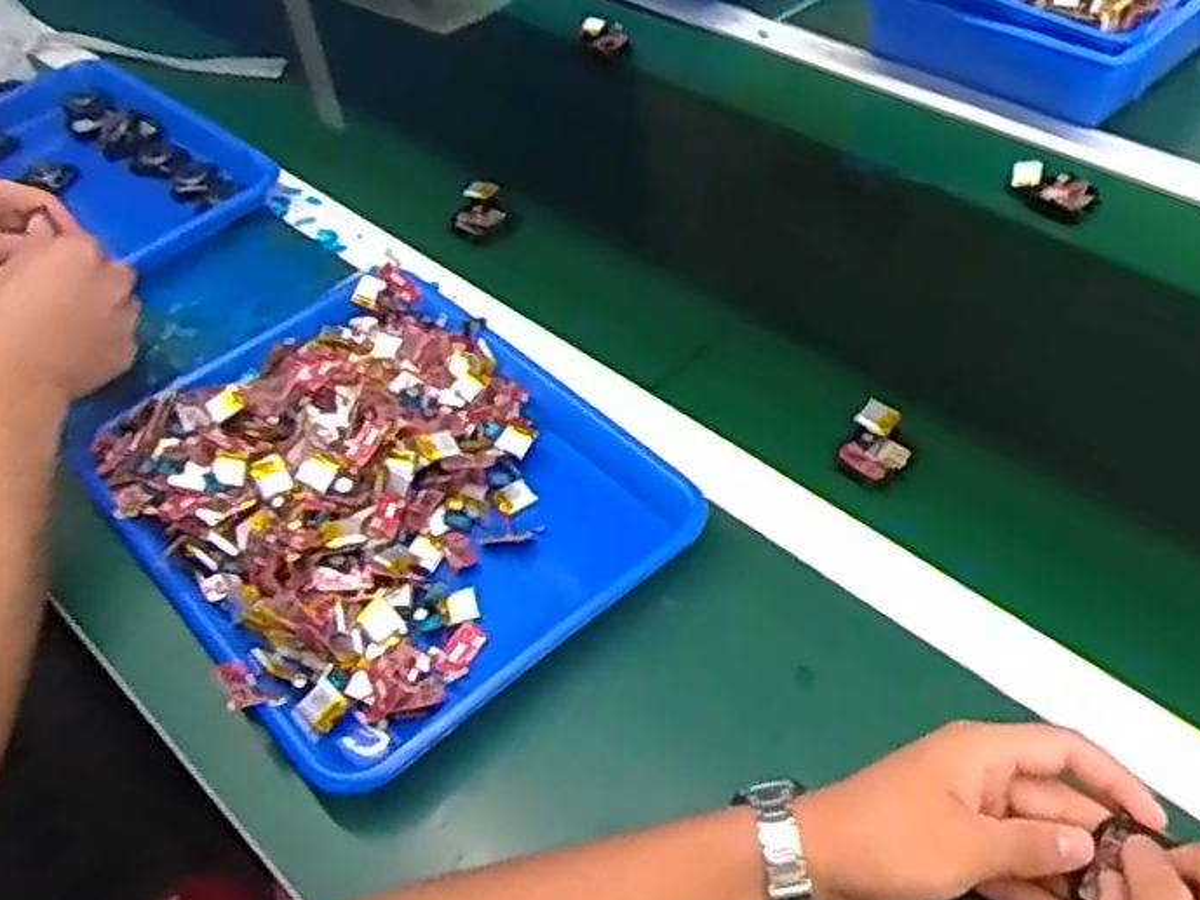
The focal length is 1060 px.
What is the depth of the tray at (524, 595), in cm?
60.1
